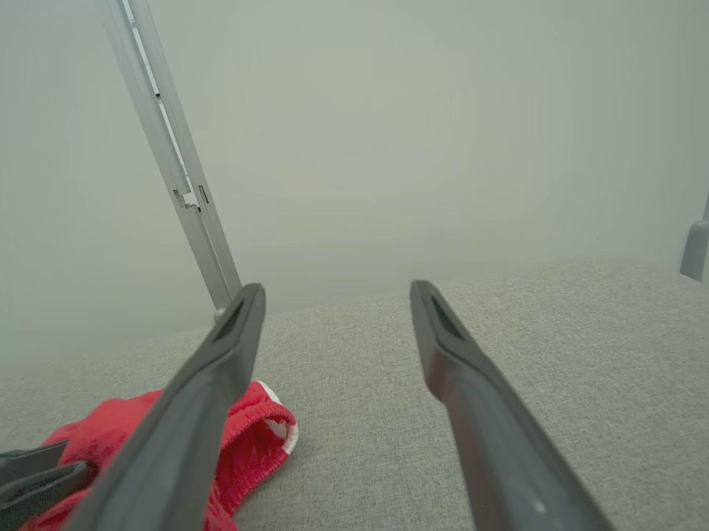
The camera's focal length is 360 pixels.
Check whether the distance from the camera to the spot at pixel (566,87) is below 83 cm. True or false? True.
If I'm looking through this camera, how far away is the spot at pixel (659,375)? I'd estimate 27.6 cm.
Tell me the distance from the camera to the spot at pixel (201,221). 69.1 cm from the camera.
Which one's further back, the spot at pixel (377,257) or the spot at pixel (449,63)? Looks like the spot at pixel (377,257).
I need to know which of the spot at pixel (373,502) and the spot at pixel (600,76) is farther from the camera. The spot at pixel (600,76) lies farther out.
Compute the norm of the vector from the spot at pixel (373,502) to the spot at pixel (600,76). Around 74.2 cm, point to point.
